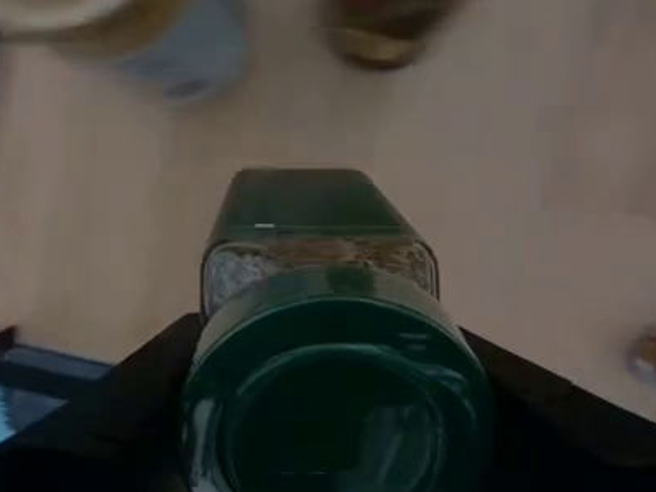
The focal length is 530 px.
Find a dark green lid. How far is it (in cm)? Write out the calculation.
Location: (339, 415)
Endpoints: (183, 402), (489, 402)
Size in the image = 489 − 183 = 306 px
Actual size ≈ 4.2 cm
Distance from the camera = focal length × actual size / size in the image = 530 × 4.2 / 306 = 7.3 cm
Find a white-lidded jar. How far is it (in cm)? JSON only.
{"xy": [133, 5], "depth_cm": 10.8}
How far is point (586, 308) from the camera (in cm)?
35.2
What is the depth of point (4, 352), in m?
0.38
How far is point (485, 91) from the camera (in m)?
0.34
